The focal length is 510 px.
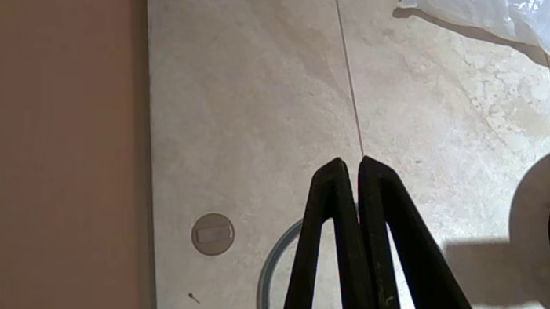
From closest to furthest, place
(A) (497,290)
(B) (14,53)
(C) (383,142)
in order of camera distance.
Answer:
(B) (14,53), (A) (497,290), (C) (383,142)

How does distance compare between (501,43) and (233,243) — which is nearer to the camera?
(233,243)

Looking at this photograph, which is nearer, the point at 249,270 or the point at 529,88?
the point at 249,270

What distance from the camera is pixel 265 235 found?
706 millimetres

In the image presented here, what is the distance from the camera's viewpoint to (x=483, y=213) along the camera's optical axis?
2.291ft

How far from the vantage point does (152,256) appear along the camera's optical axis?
0.69 meters

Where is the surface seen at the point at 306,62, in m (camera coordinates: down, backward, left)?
(-0.139, -0.807, -0.047)

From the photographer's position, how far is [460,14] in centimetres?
81.8

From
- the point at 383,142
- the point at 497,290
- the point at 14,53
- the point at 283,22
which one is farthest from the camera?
the point at 283,22

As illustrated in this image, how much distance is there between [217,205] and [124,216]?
0.14 meters

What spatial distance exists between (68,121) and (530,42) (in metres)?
0.66

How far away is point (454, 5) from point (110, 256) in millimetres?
637

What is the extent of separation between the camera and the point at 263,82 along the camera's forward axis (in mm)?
797

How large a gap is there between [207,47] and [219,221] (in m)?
0.28

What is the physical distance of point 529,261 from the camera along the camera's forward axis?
0.67 metres

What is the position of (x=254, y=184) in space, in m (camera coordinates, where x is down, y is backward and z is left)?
(0.045, -0.736, 0.030)

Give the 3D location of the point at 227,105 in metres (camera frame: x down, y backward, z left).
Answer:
(-0.071, -0.785, 0.071)

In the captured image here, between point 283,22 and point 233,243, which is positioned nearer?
point 233,243

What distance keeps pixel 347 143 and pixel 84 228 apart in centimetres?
38.9

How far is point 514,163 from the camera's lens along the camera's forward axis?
2.374ft

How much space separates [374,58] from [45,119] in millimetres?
501

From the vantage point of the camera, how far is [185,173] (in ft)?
2.45

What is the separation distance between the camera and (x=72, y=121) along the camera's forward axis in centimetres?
52.0
